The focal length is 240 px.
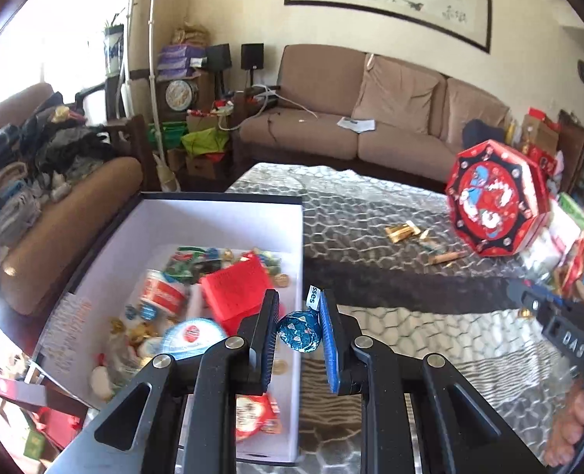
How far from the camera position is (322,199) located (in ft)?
1.898

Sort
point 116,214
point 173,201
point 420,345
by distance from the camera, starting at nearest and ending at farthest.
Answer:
point 420,345, point 173,201, point 116,214

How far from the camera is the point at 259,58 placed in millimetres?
1403

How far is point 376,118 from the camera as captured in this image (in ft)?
4.358

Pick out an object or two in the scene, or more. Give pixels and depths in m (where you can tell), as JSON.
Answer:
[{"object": "red octagonal tin", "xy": [496, 199], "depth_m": 0.374}, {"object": "blue foil chocolate", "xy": [300, 333], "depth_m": 0.106}, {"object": "brown stick", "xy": [448, 256], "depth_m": 0.428}, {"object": "sofa", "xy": [376, 120]}, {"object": "red packet", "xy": [237, 294], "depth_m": 0.266}, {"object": "open black box", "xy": [221, 220], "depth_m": 0.386}]

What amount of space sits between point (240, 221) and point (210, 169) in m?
1.183

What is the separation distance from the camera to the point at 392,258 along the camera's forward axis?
433 mm

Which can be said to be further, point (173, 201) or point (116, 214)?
point (116, 214)

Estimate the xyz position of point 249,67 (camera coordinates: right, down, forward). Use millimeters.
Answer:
(-331, -1275, 1454)

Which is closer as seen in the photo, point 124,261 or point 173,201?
point 124,261

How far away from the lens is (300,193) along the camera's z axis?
0.594 m

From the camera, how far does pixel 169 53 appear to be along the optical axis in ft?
4.063

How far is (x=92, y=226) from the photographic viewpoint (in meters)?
0.564

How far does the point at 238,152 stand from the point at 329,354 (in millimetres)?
1346

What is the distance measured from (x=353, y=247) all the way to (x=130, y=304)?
16.42 inches

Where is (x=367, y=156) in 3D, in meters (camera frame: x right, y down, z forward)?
(0.373, -0.401, 1.094)

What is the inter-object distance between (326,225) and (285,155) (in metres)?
0.803

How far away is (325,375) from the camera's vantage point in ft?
0.862
